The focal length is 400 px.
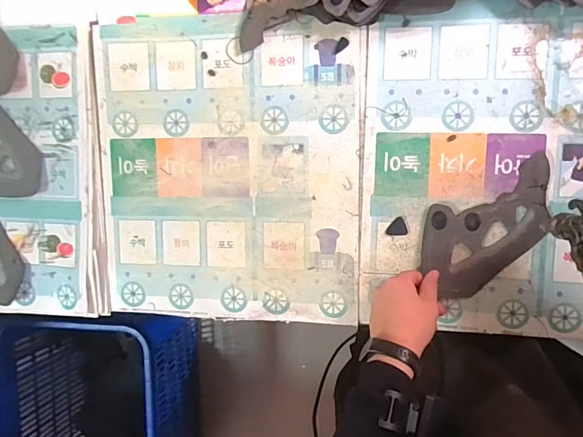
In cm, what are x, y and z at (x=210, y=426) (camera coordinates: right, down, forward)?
(-31.5, 82.3, 161.8)

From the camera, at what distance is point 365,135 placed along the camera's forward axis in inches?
21.21

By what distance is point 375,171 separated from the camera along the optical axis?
540 mm

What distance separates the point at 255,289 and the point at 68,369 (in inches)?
49.32

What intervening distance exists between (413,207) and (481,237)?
9.6cm

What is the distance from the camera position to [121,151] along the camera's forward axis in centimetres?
62.6

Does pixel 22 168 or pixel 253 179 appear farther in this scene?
pixel 22 168

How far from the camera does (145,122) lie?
617 mm

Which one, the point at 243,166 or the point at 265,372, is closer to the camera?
the point at 243,166

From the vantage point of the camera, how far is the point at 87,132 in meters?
0.642

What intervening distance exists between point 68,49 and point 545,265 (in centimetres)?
75.7

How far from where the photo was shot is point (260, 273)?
0.593 metres

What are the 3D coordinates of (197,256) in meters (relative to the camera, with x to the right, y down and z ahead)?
(-0.139, 0.057, 0.614)

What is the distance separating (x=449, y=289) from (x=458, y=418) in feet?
0.548

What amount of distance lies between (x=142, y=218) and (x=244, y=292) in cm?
19.4

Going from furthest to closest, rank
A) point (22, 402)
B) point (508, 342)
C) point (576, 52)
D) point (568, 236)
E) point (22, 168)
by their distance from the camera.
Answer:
point (22, 402), point (22, 168), point (508, 342), point (576, 52), point (568, 236)

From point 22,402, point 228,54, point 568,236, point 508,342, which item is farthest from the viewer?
point 22,402

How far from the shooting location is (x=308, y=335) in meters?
1.378

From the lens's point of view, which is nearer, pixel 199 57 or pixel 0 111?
pixel 199 57

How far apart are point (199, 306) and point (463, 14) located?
0.553m

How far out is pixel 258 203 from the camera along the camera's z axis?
58.5 centimetres

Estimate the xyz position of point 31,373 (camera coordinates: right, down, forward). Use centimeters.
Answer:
(-84.0, 50.3, 137.8)

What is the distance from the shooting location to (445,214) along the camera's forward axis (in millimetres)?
513
